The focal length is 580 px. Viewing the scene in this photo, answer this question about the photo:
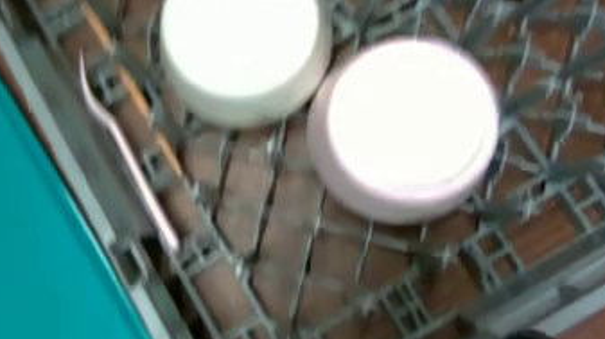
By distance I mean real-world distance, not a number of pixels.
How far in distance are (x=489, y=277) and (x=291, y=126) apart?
0.556ft

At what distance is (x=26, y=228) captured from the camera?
425mm

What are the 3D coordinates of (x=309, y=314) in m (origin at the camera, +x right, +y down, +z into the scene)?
(0.004, 0.102, 0.416)

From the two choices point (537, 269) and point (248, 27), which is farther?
point (537, 269)

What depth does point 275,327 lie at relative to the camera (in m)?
0.413

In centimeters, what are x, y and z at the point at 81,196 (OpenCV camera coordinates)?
(-13.1, 1.6, 33.2)

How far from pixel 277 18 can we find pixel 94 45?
165mm

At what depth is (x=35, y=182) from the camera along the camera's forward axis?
1.405 ft

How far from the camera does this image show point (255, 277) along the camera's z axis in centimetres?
41.9

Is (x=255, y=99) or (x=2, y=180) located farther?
(x=2, y=180)

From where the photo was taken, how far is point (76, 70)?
418 mm

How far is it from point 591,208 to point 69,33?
15.67 inches

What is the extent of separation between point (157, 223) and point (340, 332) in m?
0.148

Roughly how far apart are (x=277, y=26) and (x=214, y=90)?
54mm

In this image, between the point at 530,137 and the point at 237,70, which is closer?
the point at 237,70

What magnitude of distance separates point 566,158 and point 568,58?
0.071m

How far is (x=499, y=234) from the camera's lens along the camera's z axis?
418 mm

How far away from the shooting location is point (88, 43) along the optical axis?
0.428m

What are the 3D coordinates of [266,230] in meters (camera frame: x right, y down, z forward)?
(-0.027, 0.044, 0.422)

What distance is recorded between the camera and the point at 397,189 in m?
0.337

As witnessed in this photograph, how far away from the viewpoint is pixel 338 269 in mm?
419
